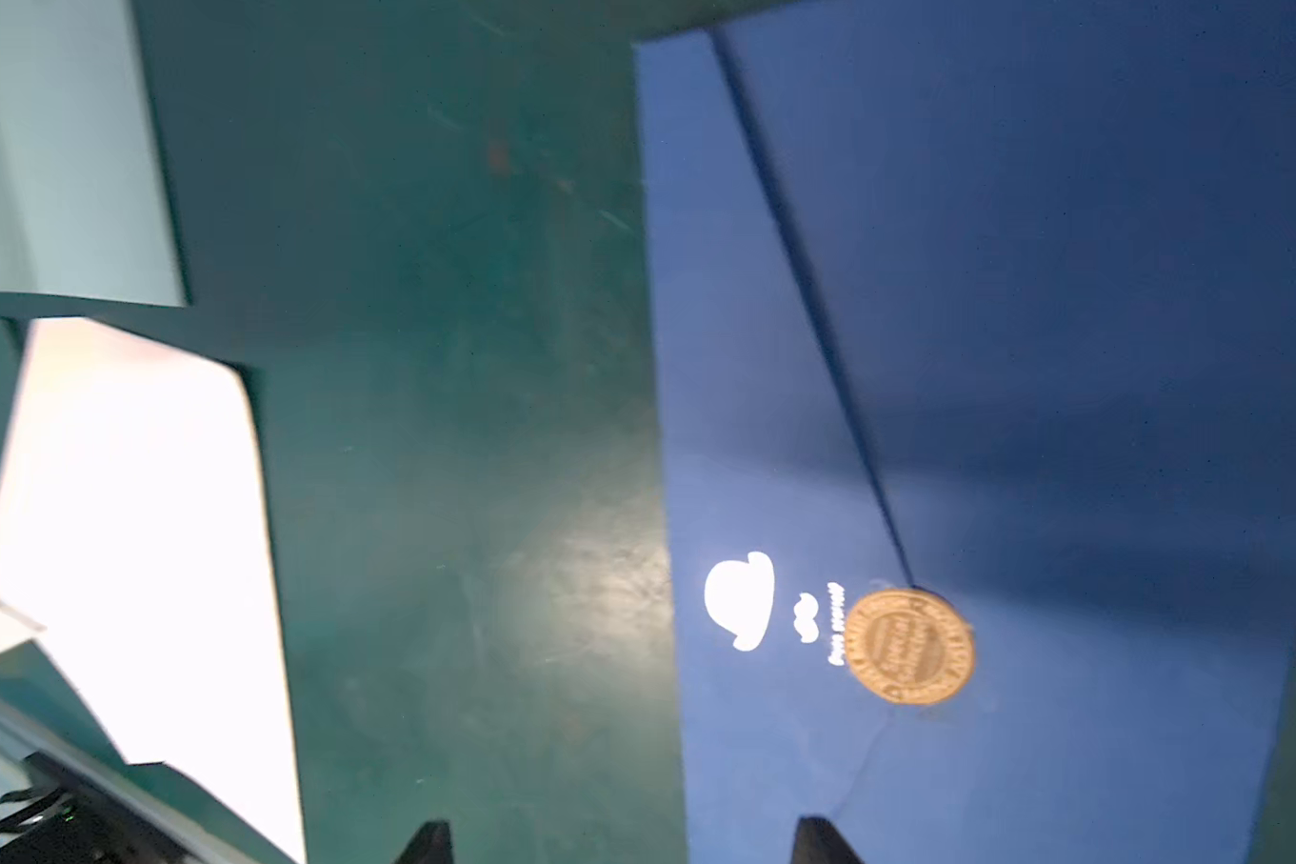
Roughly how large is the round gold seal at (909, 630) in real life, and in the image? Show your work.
Physical span ≈ 2.4 cm
Opposite edges: (909, 590), (909, 704)
Apparent span = 704 − 590 = 114 px
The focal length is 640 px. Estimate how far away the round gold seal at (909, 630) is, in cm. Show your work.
Distance from the camera = focal length × physical span ÷ apparent span = 640 × 2.4 ÷ 114 = 13.5 cm
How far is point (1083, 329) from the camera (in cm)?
10.6
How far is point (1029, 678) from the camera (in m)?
0.125
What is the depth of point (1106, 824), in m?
0.125
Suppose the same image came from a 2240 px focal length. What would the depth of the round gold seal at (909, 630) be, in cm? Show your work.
Distance from the camera = focal length × physical span ÷ apparent span = 2240 × 2.4 ÷ 114 = 47.2 cm
